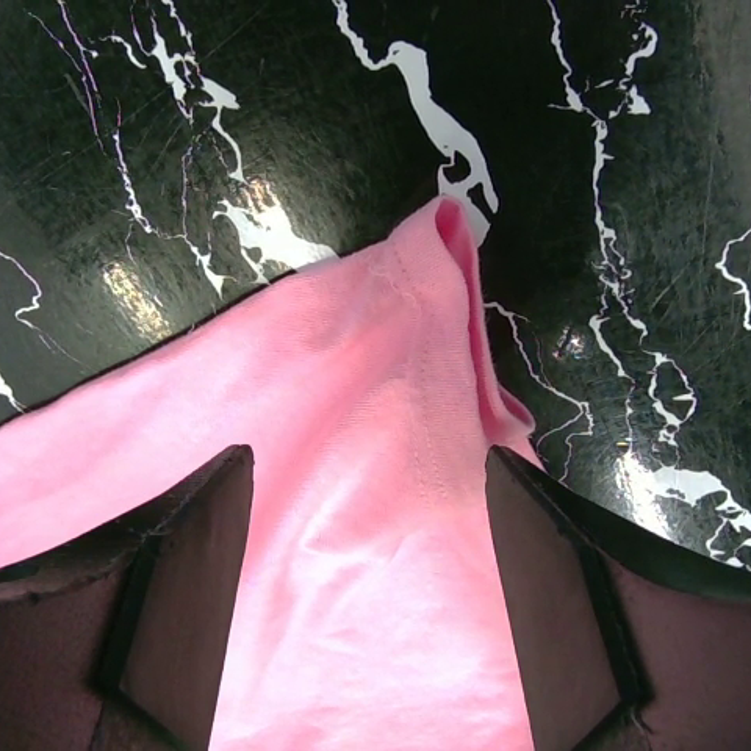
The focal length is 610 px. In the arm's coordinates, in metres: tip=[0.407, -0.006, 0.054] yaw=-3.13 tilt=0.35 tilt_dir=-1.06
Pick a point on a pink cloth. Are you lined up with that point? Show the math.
Pink cloth: at (348, 371)
Going straight down, the gripper lands at: (389, 379)
Error right in the picture ≈ -0.013 m
Error up in the picture ≈ 0.000 m
Picture right, in the arm's axes = (cos(yaw), sin(yaw)) = (cos(-3.13), sin(-3.13)) = (-1.000, -0.012)
Picture up, in the arm's axes = (-sin(yaw), cos(yaw)) = (0.012, -1.000)
Move = error right * picture right + error up * picture up = -0.013 * (-1.000, -0.012) + 0.000 * (0.012, -1.000) = (0.013, 0.000) m
Goal = tip + move = (0.407, -0.006) + (0.013, 0.000) = (0.420, -0.006) m
Length of the move = sqrt(0.013^2 + 0.000^2) = 0.013 m
Lined up (within 0.02 m)? 0.013 < 0.02, so yes
